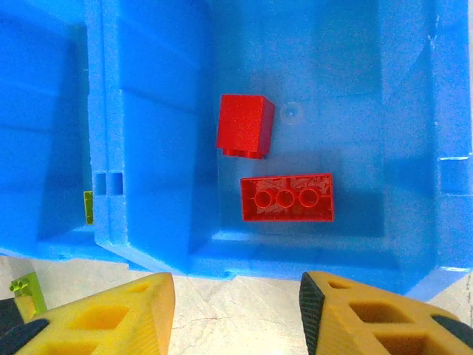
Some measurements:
**Question:** Suppose the robot spins its wrist half a turn around the camera's viewing axis. Would the red lego at pixel 245,122 then appear right or left of the green lego at pixel 26,285?
A. left
B. right
**Answer:** A

**Question:** If this camera image were flipped horizontally once, which side of the red lego at pixel 245,122 would the green lego at pixel 26,285 be on: left or right?
A. right
B. left
**Answer:** A

